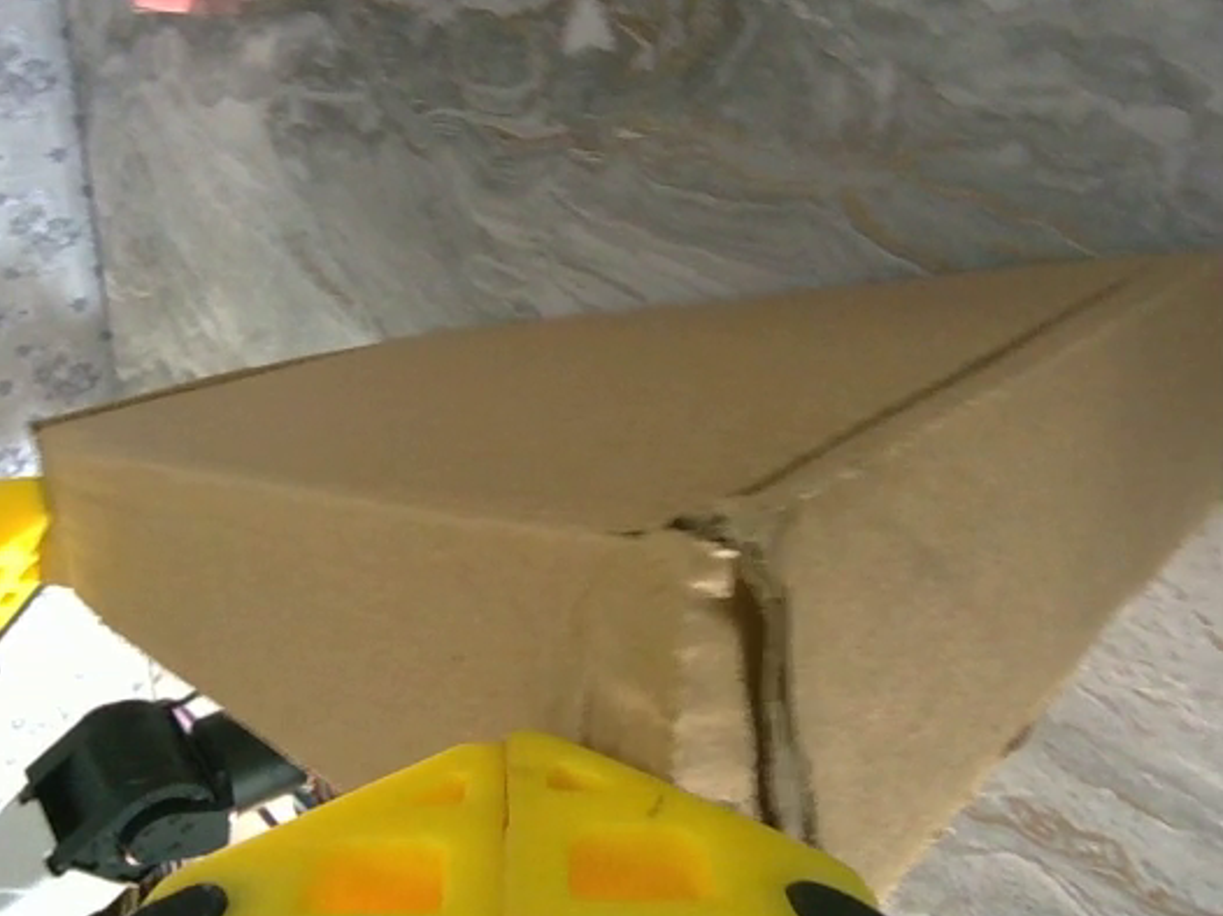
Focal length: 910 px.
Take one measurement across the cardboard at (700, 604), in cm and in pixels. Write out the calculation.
Physical size ~ 20.7 cm
Edges: (171, 664), (1166, 553)
Size in pixels = sqrt((1166 - 171)**2 + (664 - 553)**2) = 1001 px
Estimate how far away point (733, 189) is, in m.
0.26
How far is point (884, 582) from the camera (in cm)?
10.1
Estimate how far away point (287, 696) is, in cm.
16.1
